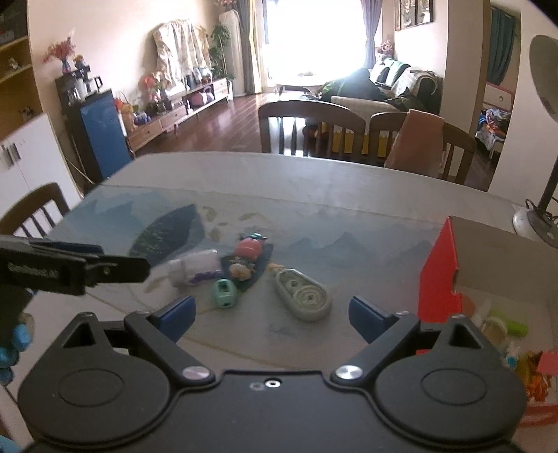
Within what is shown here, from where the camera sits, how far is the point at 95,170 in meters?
1.926

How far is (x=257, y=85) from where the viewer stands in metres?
4.143

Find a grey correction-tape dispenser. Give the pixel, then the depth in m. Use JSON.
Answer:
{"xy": [303, 294], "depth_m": 0.298}

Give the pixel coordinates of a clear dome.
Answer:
(190, 268)

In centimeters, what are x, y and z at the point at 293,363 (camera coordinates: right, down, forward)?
(2.0, 13.0, 25.1)

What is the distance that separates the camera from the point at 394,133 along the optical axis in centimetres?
85.6

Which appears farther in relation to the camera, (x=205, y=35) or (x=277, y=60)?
(x=277, y=60)

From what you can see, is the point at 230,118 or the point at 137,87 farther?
the point at 230,118

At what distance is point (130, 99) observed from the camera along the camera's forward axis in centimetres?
235.7

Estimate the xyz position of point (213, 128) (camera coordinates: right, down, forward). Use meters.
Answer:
(-0.788, -1.408, 3.052)

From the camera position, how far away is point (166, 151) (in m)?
2.635

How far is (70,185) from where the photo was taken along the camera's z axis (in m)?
1.653

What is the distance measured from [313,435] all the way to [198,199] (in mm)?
486

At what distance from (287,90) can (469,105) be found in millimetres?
2334

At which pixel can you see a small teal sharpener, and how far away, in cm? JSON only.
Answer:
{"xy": [225, 294], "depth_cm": 30.1}

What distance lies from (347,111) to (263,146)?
0.395m

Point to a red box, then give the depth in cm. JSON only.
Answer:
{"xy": [488, 279], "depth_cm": 26.8}

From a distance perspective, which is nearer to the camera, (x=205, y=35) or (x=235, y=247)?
(x=235, y=247)

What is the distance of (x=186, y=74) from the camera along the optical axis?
9.817 feet

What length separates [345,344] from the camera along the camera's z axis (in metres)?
0.262

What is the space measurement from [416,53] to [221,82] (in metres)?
2.954
